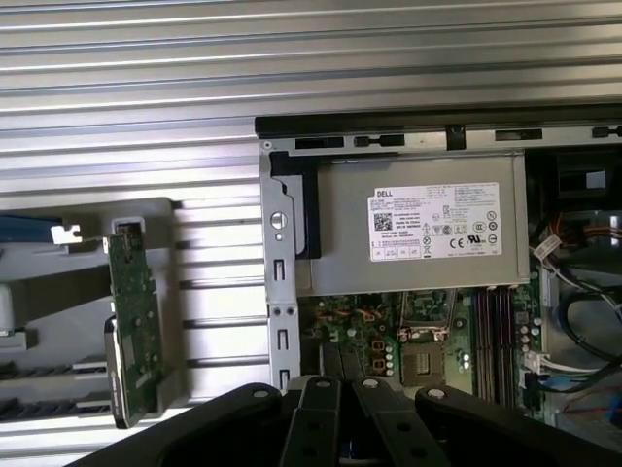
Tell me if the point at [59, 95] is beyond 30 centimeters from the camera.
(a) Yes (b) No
(a)
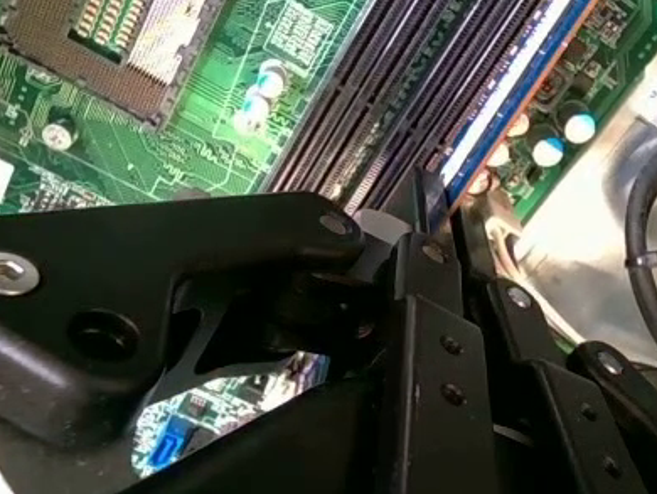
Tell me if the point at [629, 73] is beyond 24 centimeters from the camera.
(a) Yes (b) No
(b)
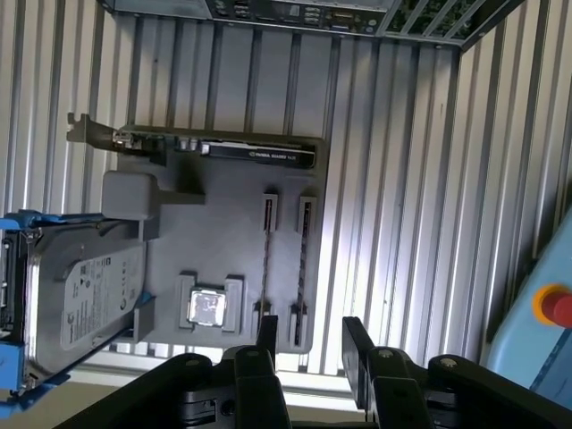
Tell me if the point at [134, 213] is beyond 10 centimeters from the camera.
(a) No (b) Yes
(b)
